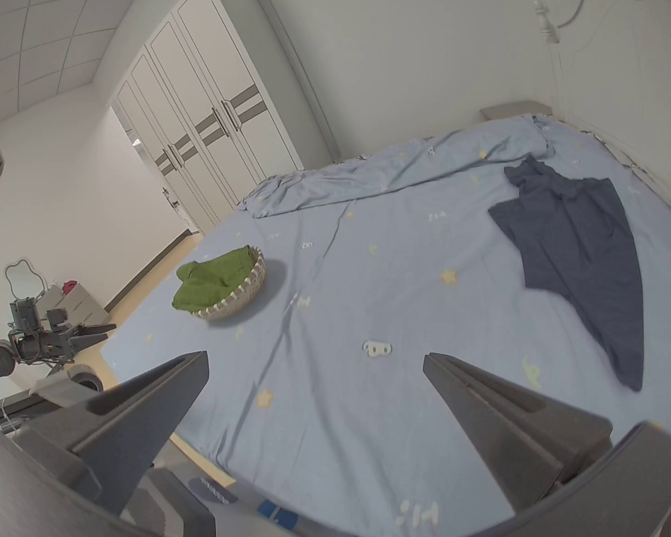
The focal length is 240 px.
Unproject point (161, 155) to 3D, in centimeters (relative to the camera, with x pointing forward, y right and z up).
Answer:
(174.1, -165.3, 105.3)

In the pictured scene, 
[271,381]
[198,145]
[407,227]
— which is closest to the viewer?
[271,381]

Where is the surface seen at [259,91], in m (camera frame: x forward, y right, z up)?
(1.173, -0.455, 1.085)

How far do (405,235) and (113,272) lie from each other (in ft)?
12.04

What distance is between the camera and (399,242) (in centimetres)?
60.0

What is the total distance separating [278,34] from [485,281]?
6.790ft

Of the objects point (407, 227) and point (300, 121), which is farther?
point (300, 121)

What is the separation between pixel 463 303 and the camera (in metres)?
0.40

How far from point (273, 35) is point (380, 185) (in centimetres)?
154.7

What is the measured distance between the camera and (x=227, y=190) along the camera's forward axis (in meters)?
1.83

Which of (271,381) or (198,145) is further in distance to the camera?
(198,145)

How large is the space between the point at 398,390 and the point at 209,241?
1.21 meters

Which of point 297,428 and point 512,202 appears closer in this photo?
point 297,428

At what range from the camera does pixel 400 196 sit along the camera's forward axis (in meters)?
0.78

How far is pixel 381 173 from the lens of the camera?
2.863 feet

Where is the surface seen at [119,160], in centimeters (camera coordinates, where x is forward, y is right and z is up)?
(234.3, -308.8, 149.3)

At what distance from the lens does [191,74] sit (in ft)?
3.73

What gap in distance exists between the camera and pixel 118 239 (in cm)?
246.2

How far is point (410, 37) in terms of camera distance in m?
1.10

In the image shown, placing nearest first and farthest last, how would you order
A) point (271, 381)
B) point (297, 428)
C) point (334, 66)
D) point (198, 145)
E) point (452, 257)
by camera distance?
point (297, 428)
point (271, 381)
point (452, 257)
point (334, 66)
point (198, 145)

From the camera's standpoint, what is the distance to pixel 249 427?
35.2cm

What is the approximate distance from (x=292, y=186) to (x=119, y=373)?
1.13 metres

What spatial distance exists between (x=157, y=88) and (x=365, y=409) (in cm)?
236.9
